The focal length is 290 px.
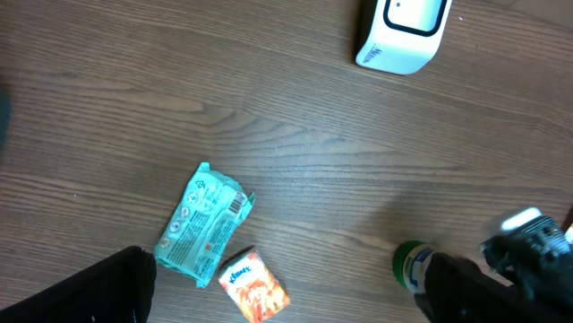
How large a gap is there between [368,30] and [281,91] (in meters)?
0.126

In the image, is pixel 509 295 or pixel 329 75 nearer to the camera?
pixel 509 295

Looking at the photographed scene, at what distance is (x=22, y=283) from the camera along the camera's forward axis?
31.5 centimetres

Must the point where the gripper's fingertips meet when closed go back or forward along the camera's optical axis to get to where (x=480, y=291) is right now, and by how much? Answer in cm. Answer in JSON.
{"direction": "back", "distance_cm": 2.4}

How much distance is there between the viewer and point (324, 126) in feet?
1.250

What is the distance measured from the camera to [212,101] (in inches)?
14.12

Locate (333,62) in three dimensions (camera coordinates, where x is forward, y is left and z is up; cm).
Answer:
(38.8, -6.1, 13.3)

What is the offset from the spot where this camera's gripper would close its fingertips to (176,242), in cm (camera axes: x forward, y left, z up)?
(21.9, 11.9, -5.3)

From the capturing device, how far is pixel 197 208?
33.0cm

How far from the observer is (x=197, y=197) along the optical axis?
0.331m

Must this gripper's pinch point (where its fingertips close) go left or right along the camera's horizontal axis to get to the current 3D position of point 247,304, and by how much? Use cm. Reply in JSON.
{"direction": "left", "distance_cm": 4.4}

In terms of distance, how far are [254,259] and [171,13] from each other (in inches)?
12.32

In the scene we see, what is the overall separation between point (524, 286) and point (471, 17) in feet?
1.265

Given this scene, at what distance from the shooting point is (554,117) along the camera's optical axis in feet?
1.459

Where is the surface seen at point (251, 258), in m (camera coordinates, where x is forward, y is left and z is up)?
(0.330, 0.041, -0.110)

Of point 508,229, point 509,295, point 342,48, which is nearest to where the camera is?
point 509,295

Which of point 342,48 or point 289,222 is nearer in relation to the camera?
point 289,222

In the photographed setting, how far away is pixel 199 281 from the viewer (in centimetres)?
32.1

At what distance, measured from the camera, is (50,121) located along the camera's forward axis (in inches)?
12.87

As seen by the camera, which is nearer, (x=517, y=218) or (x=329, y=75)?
(x=517, y=218)

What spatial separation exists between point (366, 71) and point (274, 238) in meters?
0.253

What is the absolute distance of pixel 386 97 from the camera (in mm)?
398

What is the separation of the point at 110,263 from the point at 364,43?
353mm

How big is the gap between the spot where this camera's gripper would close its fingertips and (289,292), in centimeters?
29.7

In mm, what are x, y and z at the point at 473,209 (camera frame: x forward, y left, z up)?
(412, -265, -67)

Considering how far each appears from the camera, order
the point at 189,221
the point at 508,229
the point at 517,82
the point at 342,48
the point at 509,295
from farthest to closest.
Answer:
the point at 517,82 → the point at 342,48 → the point at 189,221 → the point at 508,229 → the point at 509,295

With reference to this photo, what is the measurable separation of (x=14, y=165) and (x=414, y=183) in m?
0.485
